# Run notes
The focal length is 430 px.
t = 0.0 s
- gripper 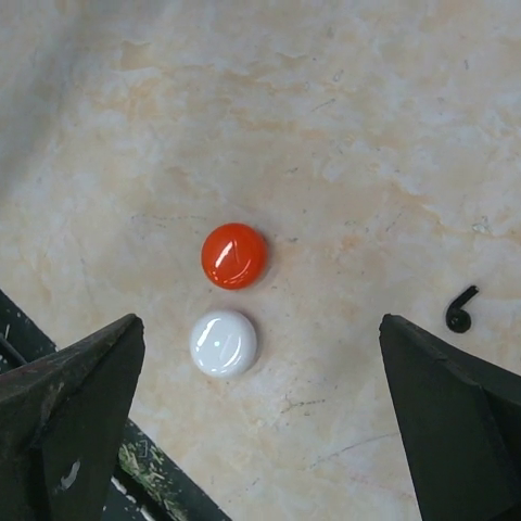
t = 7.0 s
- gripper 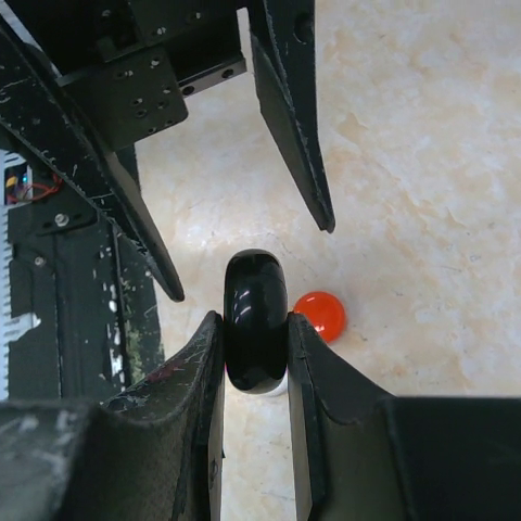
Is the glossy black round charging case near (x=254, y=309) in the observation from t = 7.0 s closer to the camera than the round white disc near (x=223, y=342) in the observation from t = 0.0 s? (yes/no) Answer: Yes
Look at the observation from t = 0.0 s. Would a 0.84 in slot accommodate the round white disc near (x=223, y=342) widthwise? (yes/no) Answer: No
